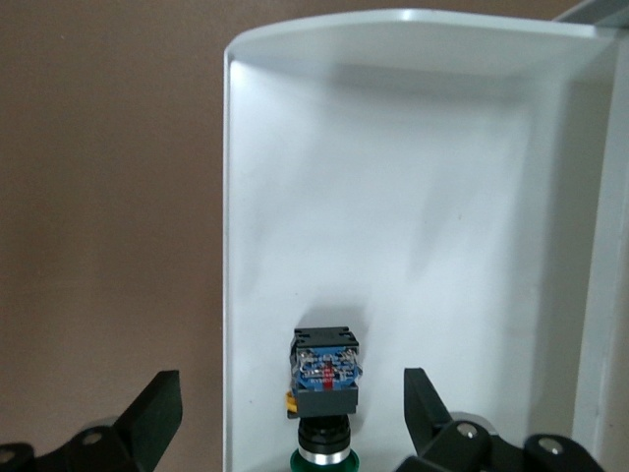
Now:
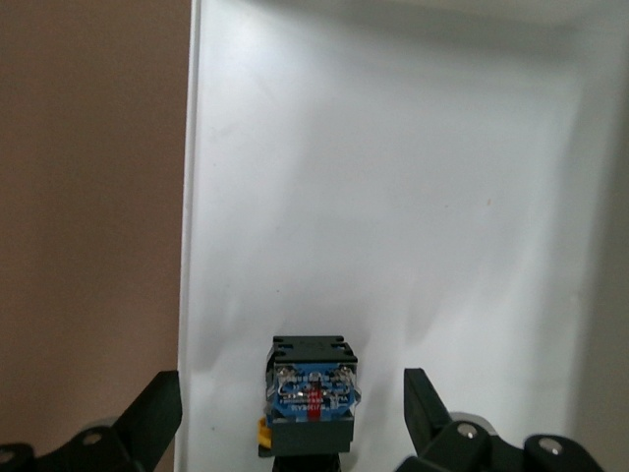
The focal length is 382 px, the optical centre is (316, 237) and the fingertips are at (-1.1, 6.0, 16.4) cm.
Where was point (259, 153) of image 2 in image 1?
[278, 189]
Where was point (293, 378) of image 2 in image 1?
[311, 359]
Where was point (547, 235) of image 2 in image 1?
[509, 241]
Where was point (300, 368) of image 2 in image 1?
[316, 351]
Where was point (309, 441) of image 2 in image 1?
[325, 405]
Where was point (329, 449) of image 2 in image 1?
[340, 412]
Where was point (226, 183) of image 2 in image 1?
[253, 213]
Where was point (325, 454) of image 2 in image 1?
[338, 415]
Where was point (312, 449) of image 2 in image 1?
[327, 412]
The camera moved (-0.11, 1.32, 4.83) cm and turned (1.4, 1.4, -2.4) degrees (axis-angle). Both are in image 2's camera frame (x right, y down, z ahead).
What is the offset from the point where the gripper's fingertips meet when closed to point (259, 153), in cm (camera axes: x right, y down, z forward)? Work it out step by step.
Match in image 1: (278, 189)
Lens distortion: small
With the camera's turn undone = (278, 189) rotated by (-1.4, -1.4, 2.4) degrees = (271, 197)
Disparity in y = 197 − 153 = 44 px
Pixels from centre = 197 − 237 = -40 px
Depth = (focal length × move down − pixels from centre × move ahead) ÷ disparity = (382 × 1.32 − (-40) × 4.83) ÷ 44 = (504.24 − (-193.2)) ÷ 44 = 697.44 ÷ 44 = 15.9 cm
Right of the camera = (x − centre x) × depth ÷ focal length = (259 − 316) × 15.9 ÷ 382 = -2.4 cm
Down from the camera = (y − centre y) × depth ÷ focal length = (153 − 237) × 15.9 ÷ 382 = -3.5 cm
From the fingertips = (right, down, depth) − fingertips = (-2.4, -3.5, 15.9) − (-1.1, 6.0, 16.4) = (-1.3, -9.5, -0.5) cm
If I closed now, would that point be between the fingertips? no
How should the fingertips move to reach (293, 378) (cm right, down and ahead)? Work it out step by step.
Match in image 1: (311, 359)
Lens distortion: small
With the camera's turn undone = (311, 359) rotated by (-1.4, -1.4, 2.4) degrees = (296, 369)
Disparity in y = 369 − 378 = -9 px, too small to triangulate
Depth by eye ≈ 14.6 cm
Right of the camera = (x − centre x) × depth ÷ focal length = (293 − 316) × 14.6 ÷ 382 = -0.9 cm
Down from the camera = (y − centre y) × depth ÷ focal length = (378 − 237) × 14.6 ÷ 382 = 5.4 cm
From the fingertips = (right, down, depth) − fingertips = (-0.9, 5.4, 14.6) − (-1.1, 6.0, 16.4) = (0.2, -0.6, -1.8) cm
If I closed now, would that point be between the fingertips? yes
